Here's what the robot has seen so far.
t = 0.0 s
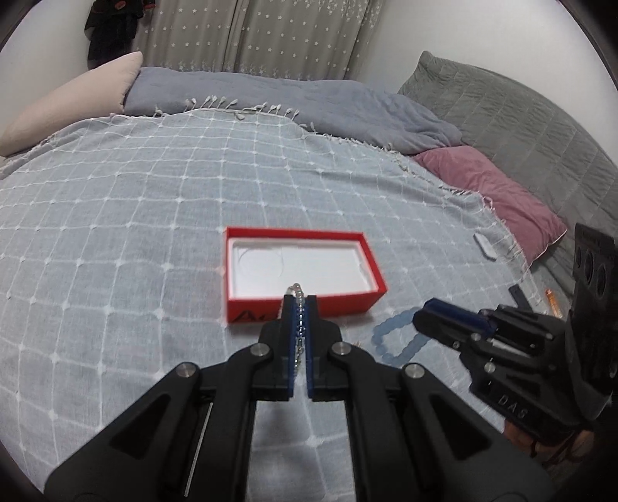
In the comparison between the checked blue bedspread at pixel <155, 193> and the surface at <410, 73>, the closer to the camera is the checked blue bedspread at pixel <155, 193>.
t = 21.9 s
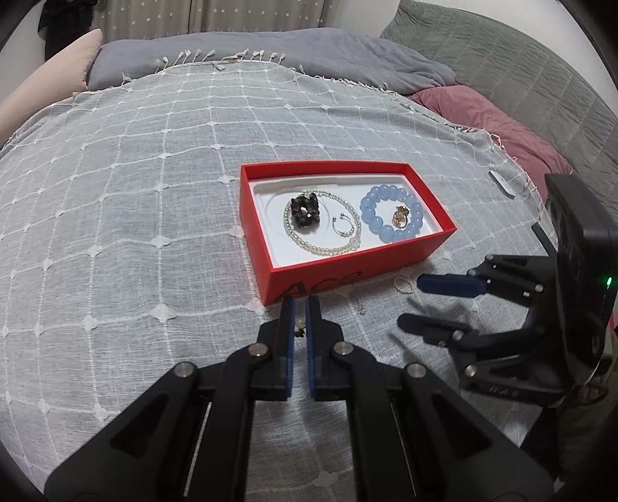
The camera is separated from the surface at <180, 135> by 280mm.
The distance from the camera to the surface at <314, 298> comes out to 115mm.
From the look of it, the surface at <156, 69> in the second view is 428mm from the camera.
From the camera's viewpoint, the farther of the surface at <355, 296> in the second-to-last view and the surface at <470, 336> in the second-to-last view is the surface at <355, 296> in the second-to-last view.
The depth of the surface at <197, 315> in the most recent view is 155mm.
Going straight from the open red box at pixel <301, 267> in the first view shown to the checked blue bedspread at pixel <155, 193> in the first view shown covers 281mm.
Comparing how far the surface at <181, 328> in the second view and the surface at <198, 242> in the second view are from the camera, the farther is the surface at <198, 242> in the second view.
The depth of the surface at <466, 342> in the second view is 107mm.
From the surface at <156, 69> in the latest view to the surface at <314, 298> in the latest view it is 712mm.
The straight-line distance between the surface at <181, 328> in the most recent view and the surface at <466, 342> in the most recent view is 184mm.
